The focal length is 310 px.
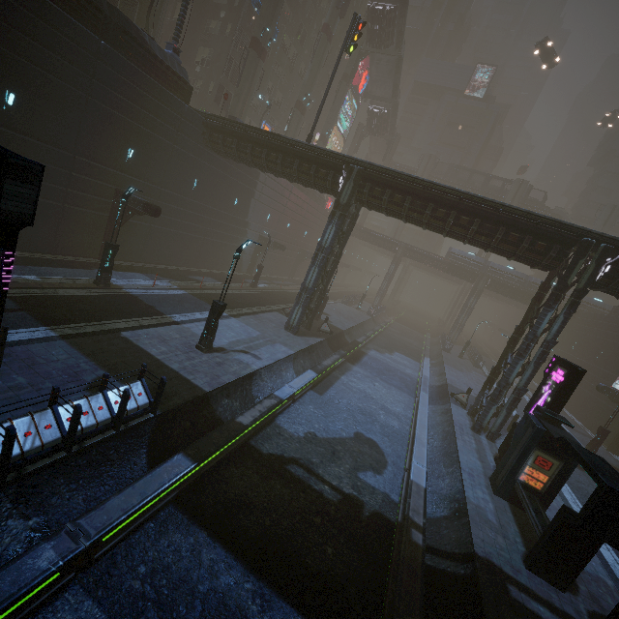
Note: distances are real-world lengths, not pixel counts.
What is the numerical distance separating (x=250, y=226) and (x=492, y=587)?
108ft

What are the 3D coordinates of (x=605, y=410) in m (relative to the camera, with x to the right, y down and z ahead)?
(28.38, 9.67, 29.62)

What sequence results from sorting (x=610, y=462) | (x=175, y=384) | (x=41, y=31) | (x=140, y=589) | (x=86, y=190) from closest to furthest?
1. (x=140, y=589)
2. (x=175, y=384)
3. (x=41, y=31)
4. (x=86, y=190)
5. (x=610, y=462)

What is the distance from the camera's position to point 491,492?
12.8 meters

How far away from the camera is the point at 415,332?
5444cm

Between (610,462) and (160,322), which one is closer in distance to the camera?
(160,322)

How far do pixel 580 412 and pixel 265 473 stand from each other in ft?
127

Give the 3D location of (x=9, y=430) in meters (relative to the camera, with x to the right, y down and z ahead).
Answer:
(-5.64, 2.28, 5.81)

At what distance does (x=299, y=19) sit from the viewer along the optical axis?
4266 centimetres

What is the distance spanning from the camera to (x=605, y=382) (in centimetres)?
3152

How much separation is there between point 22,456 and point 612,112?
7905 cm

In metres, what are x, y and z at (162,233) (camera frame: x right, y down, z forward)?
(-11.71, -6.03, 24.58)

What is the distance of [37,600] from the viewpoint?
17.8 ft

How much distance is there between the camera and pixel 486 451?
54.2 ft

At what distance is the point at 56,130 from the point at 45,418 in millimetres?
16683

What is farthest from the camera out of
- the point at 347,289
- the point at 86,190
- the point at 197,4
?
the point at 347,289

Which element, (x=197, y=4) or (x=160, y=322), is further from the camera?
(x=197, y=4)

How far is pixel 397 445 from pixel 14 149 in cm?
2385

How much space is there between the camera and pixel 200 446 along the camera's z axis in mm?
9500

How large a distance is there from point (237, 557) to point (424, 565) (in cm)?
517

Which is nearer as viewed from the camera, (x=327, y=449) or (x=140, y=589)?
(x=140, y=589)

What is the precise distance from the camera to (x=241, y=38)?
113 ft

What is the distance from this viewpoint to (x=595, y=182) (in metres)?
63.9
